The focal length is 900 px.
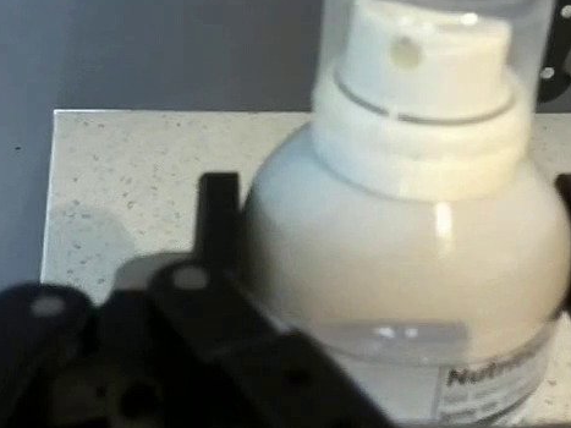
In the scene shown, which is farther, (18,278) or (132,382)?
(18,278)

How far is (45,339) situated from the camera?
0.355 feet

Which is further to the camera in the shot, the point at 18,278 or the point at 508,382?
the point at 18,278

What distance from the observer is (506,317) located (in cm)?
14.7

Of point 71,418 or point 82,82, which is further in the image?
point 82,82

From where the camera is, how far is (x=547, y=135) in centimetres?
49.1

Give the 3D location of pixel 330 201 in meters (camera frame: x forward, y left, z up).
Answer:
(0.147, -0.007, 0.002)

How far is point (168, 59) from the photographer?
454 mm

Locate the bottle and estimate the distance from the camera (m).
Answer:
[417,133], 0.139 m

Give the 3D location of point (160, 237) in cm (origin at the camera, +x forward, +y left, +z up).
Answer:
(39.4, 5.5, -1.0)

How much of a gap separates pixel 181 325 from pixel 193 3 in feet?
1.136

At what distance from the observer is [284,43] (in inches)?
17.97

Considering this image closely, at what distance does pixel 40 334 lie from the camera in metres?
0.109

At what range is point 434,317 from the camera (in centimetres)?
14.5

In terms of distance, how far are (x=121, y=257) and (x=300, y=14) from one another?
6.19 inches

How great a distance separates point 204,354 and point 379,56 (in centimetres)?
5.7

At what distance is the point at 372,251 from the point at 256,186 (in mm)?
26

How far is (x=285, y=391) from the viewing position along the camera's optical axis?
0.095 m
